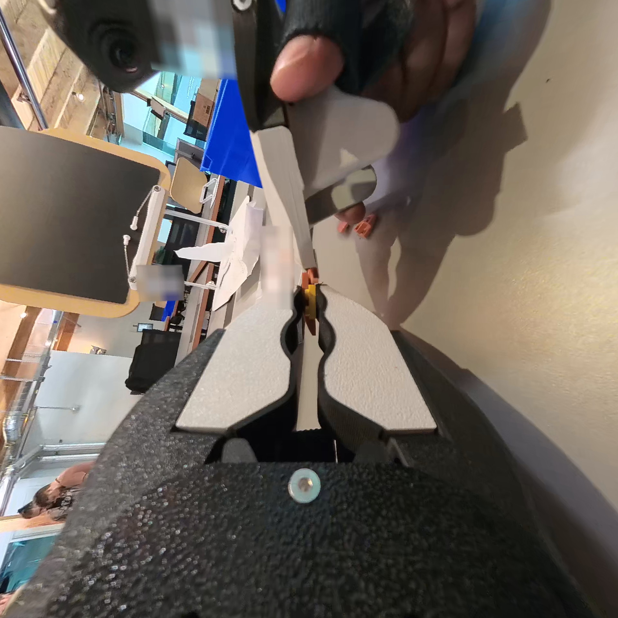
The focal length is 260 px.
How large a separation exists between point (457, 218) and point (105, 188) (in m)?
0.626

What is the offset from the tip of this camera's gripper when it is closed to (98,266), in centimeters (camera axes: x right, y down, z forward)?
(-39.3, -6.8, 34.2)

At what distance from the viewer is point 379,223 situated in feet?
0.577

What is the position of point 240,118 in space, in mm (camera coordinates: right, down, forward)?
(-79, -219, 298)

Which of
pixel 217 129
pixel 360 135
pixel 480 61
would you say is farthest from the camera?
pixel 217 129

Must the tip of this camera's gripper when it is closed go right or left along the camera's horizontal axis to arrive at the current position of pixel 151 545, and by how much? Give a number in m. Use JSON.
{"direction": "left", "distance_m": 0.025}

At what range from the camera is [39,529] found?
459.7 cm

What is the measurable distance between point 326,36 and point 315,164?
3.8 cm

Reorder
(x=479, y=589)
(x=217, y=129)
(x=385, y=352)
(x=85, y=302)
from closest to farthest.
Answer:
(x=479, y=589), (x=385, y=352), (x=217, y=129), (x=85, y=302)

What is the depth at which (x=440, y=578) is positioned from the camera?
3.9 cm

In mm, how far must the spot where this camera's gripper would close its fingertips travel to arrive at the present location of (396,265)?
56

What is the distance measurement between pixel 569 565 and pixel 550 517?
0.42 inches

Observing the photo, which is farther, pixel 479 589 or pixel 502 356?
pixel 502 356

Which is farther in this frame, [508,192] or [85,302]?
[85,302]

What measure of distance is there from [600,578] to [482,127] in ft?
0.558

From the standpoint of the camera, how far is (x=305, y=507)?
0.153 feet

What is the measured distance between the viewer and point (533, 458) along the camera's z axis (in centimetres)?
8.5

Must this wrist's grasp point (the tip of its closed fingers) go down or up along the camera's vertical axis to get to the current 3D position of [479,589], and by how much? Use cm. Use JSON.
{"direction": "down", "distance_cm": 5.2}

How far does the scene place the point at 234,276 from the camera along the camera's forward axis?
1.371 ft

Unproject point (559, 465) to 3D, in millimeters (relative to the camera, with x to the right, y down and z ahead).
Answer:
(77, 48, 80)

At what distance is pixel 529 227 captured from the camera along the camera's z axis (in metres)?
0.101

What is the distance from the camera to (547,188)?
99mm

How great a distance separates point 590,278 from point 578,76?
0.080 metres

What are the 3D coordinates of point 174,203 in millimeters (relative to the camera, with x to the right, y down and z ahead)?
(-1356, -1058, 2611)

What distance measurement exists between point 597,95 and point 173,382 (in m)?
0.171

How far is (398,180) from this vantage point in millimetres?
168

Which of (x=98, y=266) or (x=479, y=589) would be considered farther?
(x=98, y=266)
